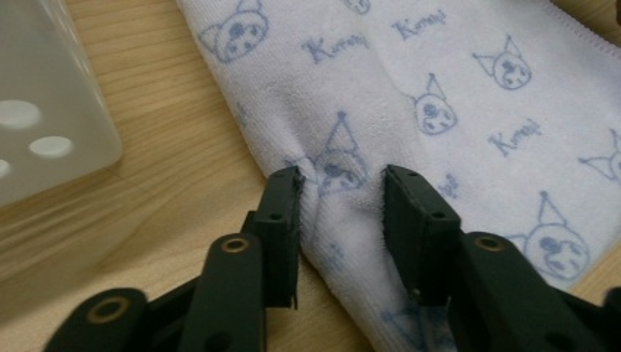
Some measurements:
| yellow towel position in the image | no yellow towel in this image |
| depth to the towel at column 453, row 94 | 124 millimeters |
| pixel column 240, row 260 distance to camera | 62 millimeters |
